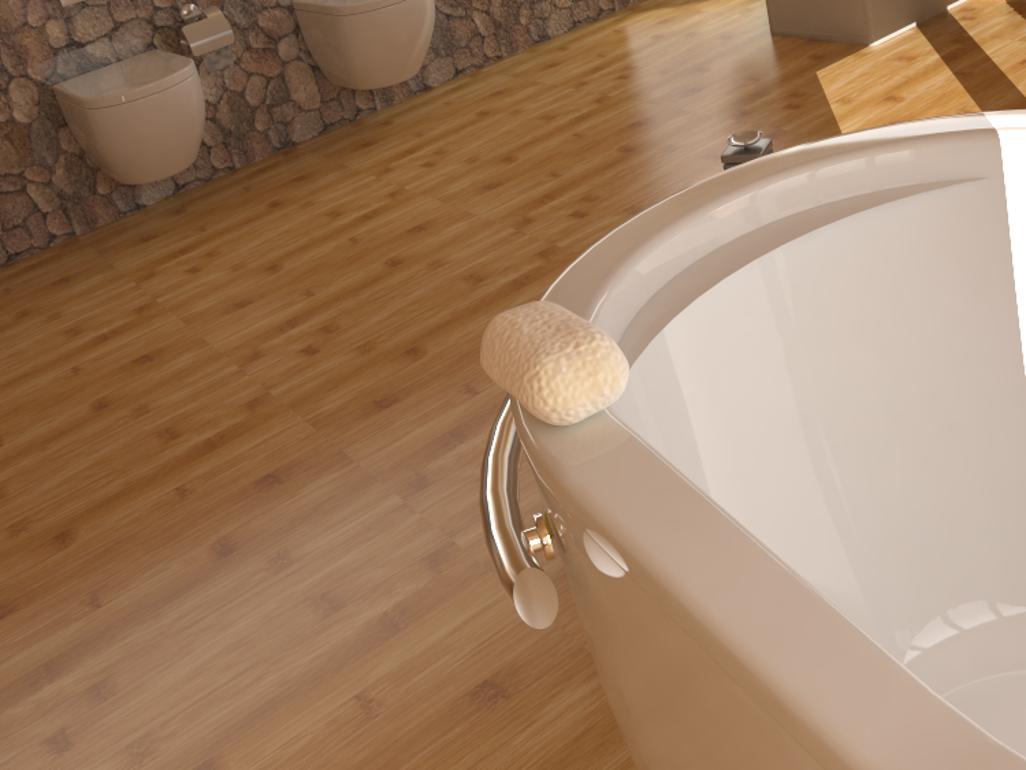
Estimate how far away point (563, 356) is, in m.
1.087
